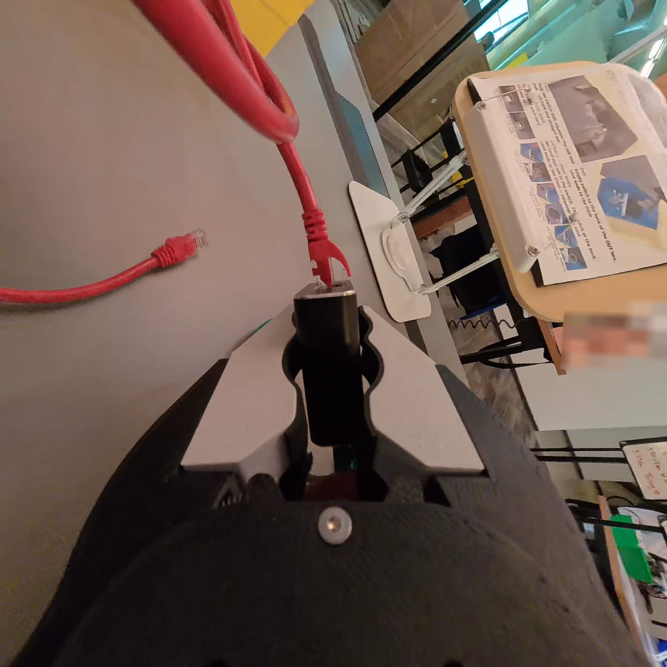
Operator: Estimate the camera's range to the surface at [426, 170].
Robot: About 203.6 centimetres.
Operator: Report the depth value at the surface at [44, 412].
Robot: About 13.1 centimetres.
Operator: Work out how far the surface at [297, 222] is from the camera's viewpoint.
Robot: About 30.6 centimetres.
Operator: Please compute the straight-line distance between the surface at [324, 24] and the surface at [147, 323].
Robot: About 68.0 centimetres.
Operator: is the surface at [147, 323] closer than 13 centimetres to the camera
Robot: No.
